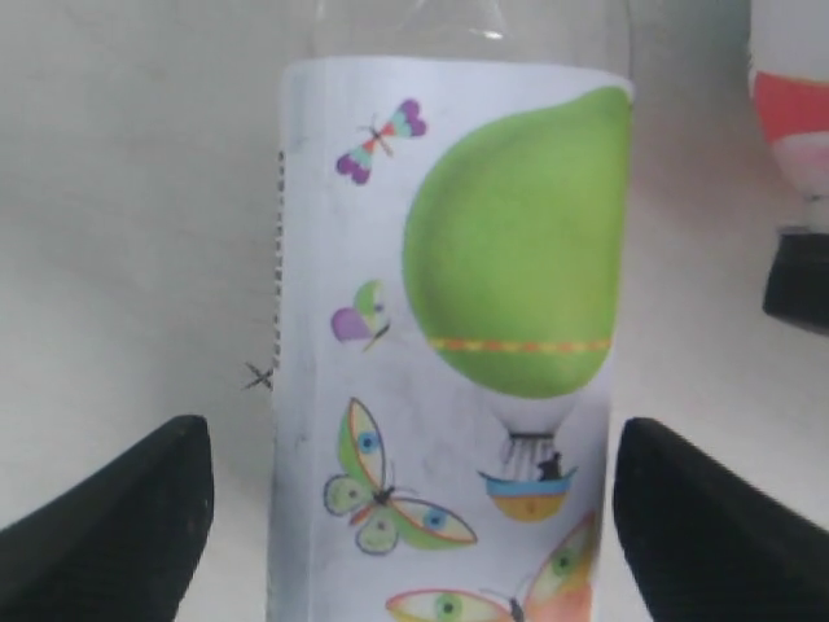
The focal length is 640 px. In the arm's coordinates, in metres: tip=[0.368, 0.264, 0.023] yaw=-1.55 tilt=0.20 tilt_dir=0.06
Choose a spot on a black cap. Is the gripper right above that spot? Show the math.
Black cap: at (798, 277)
Spot straight below the gripper: (420, 465)
Gap right in the image ≈ 0.072 m
Gap up in the image ≈ 0.037 m
Image right, in the arm's axes = (cos(yaw), sin(yaw)) = (cos(-1.55), sin(-1.55)) = (0.021, -1.000)
Image up, in the arm's axes = (-sin(yaw), cos(yaw)) = (1.000, 0.021)
Move = gap right × image right + gap up × image up = 0.072 × (0.021, -1.000) + 0.037 × (1.000, 0.021) = (0.039, -0.071) m
Target = tip + move = (0.368, 0.264) + (0.039, -0.071) = (0.407, 0.193) m
Length of the move = √(0.039² + (-0.071)²) = 0.081 m
Lined up (within 0.02 m)? 0.081 ≥ 0.02, so no
